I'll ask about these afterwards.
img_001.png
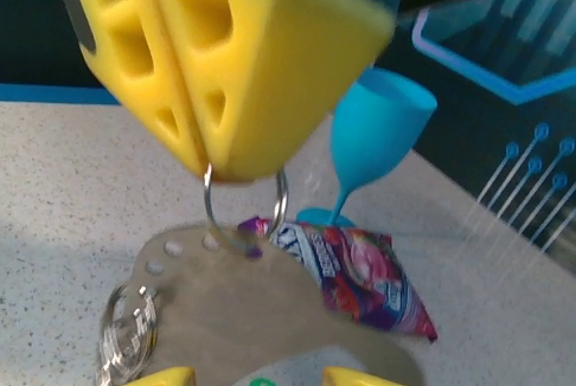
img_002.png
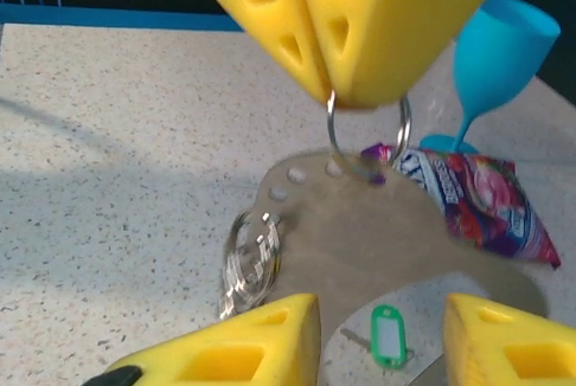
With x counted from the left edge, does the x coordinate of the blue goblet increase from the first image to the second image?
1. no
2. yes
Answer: 2
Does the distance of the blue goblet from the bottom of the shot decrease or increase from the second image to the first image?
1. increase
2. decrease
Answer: 2
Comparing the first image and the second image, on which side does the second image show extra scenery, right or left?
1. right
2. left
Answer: 2
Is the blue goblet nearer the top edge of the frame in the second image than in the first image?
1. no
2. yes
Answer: 2
